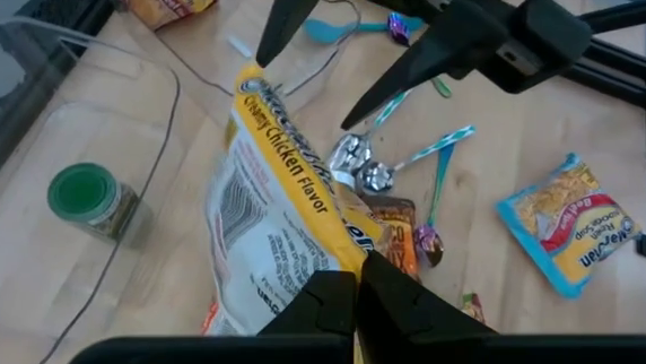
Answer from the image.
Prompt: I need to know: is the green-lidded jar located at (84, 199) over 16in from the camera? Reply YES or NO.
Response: NO

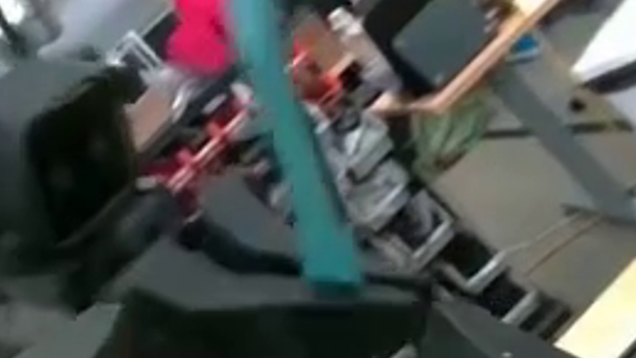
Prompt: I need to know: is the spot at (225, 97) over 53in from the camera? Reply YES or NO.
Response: YES

